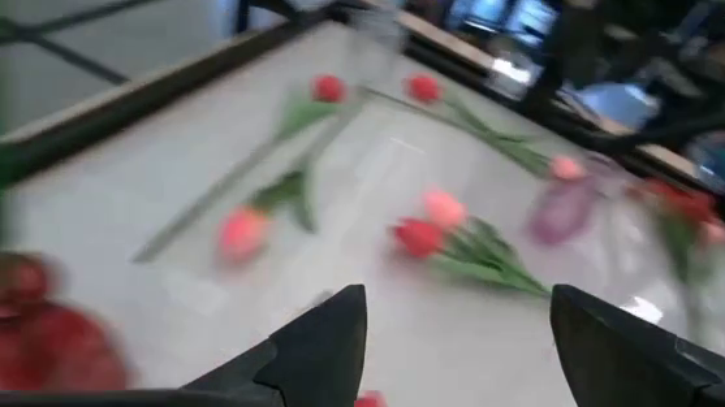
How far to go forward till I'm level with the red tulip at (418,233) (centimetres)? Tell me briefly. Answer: Estimated 25.8 centimeters.
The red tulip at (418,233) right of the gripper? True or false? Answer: false
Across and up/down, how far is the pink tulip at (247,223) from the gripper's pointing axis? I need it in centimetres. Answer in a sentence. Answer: To line the gripper up with the pink tulip at (247,223) in its own frame, it should move 14.3 centimeters to the left and 4.7 centimeters down.
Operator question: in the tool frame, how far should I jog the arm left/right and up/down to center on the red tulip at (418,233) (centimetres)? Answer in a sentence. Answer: The in-plane displacement from the gripper axis to the red tulip at (418,233) amounts to 1.3 centimeters to the left and 7.4 centimeters down.
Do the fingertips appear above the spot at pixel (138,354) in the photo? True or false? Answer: True.
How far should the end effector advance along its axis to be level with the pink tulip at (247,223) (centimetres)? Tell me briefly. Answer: 20.8 centimeters.
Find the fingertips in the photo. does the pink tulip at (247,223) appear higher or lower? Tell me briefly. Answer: In the photo, the pink tulip at (247,223) appears higher than the fingertips.
